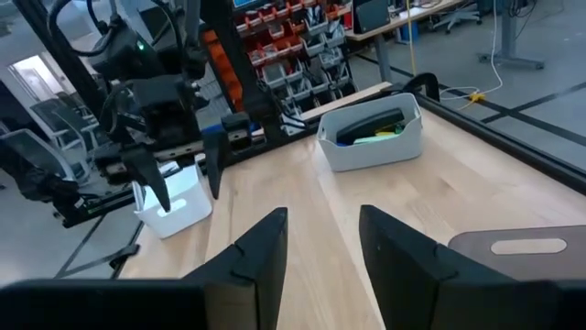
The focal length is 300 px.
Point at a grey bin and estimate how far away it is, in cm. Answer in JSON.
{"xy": [397, 149], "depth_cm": 54.4}
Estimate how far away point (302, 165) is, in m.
0.676
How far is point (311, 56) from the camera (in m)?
2.289
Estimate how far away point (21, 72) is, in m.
3.741
